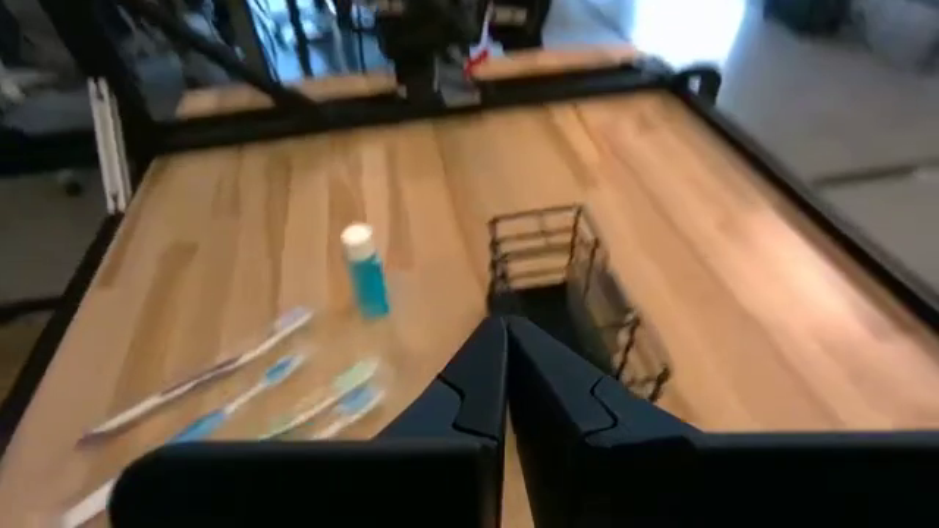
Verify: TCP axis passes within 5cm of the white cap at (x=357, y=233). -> No.
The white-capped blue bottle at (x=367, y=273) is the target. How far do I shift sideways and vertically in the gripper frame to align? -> Left by 9.0cm; down by 8.9cm.
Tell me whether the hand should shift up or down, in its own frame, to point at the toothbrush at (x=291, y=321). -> Down.
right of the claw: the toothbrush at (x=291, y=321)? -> No.
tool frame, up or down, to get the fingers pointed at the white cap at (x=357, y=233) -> Down.
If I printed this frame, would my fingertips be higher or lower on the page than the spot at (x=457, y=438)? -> Higher.
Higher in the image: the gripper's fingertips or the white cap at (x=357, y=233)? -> The white cap at (x=357, y=233).
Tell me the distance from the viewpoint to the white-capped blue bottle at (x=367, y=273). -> 38.2cm.
